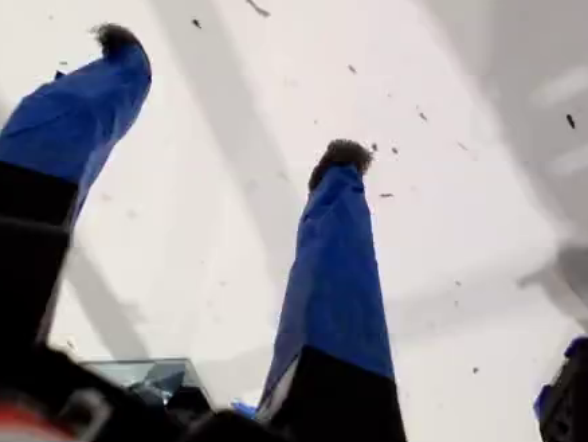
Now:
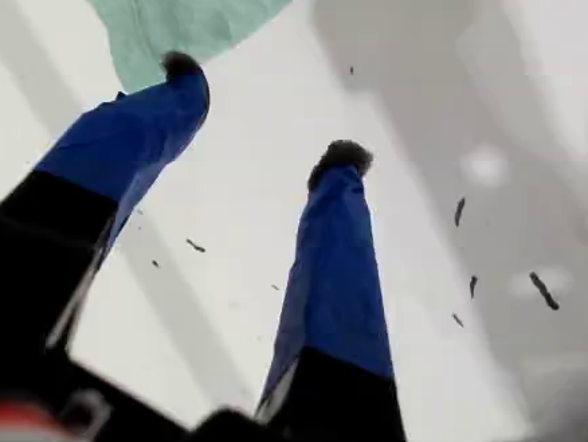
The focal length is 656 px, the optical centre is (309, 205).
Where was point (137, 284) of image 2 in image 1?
[176, 38]
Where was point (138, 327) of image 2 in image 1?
[172, 91]
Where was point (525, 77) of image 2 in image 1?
out of view
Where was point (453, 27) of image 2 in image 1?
out of view
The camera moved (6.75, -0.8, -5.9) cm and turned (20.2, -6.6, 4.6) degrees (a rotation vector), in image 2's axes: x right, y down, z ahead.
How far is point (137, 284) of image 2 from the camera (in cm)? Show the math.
In image 1: (176, 38)
Lens distortion: small
With the camera's turn undone = (176, 38) rotated by (-20.2, 6.6, -4.6) degrees = (253, 282)
Parallax in x = 253 - 137 = 116 px
Pixels from centre = 253 - 309 = -56 px
Depth = (focal length · move right - pixels from centre · move ahead) / parallax = (656 · 6.75 - (-56) · (-5.9)) / 116 = (4428 - 330.4) / 116 = 4097.6 / 116 = 35.3 cm
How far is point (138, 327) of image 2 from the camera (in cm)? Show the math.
In image 1: (172, 91)
Lens distortion: small
With the camera's turn undone = (172, 91) rotated by (-20.2, 6.6, -4.6) degrees = (250, 333)
Parallax in x = 250 - 138 = 112 px
Pixels from centre = 250 - 309 = -59 px
Depth = (focal length · move right - pixels from centre · move ahead) / parallax = (656 · 6.75 - (-59) · (-5.9)) / 112 = (4428 - 348.1) / 112 = 4079.9 / 112 = 36.4 cm
